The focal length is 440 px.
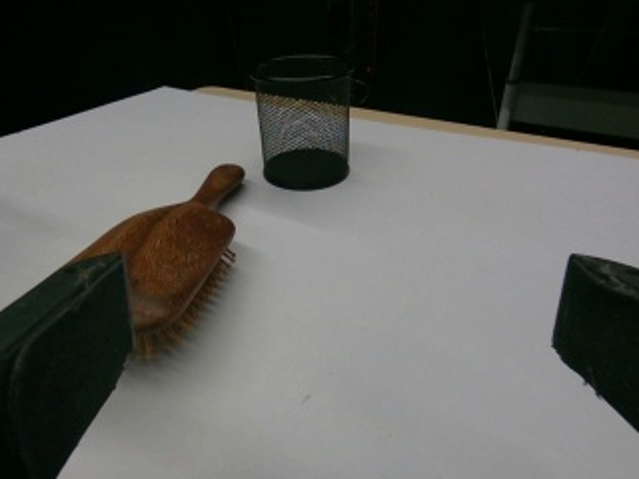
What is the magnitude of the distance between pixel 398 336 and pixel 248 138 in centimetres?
33.1

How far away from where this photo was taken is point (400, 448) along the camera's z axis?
187 mm

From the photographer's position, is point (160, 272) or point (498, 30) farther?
point (498, 30)

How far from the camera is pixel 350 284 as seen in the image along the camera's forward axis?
278 millimetres

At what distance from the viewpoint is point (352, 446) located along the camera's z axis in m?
0.188

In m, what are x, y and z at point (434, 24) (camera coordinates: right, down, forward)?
(0.481, -0.902, 1.834)

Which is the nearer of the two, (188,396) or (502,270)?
(188,396)

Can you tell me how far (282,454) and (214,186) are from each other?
0.222 metres

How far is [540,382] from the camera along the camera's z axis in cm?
21.4

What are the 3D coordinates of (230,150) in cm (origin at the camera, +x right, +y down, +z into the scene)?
(-9.7, -9.6, 46.8)

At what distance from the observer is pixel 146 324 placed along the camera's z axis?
0.194 m

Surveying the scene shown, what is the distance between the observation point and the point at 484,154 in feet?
1.448

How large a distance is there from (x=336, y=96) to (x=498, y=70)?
1.701 meters

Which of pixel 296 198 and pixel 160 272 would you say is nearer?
pixel 160 272

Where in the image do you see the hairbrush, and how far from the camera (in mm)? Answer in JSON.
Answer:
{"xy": [170, 256], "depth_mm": 228}

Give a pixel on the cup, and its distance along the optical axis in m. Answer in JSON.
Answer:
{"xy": [304, 120], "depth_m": 0.354}

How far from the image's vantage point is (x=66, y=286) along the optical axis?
0.067m

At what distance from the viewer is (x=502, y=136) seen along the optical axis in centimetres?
53.5

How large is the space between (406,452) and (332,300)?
101 mm
